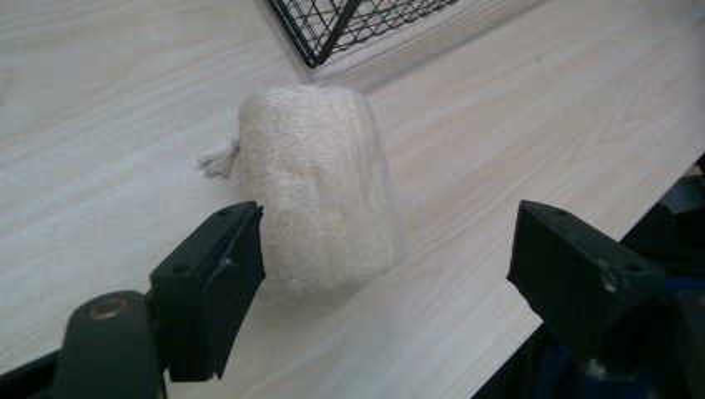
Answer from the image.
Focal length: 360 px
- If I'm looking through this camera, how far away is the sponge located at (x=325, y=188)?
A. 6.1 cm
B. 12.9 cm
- B
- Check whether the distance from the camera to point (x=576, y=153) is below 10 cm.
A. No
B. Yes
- A
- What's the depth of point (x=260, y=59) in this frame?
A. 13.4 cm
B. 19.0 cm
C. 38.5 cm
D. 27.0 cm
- B
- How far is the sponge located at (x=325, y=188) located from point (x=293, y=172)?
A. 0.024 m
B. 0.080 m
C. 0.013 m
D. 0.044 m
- C
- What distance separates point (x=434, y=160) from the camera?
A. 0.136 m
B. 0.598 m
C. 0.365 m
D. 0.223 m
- D
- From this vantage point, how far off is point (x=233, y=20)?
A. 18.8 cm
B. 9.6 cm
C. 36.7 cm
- A
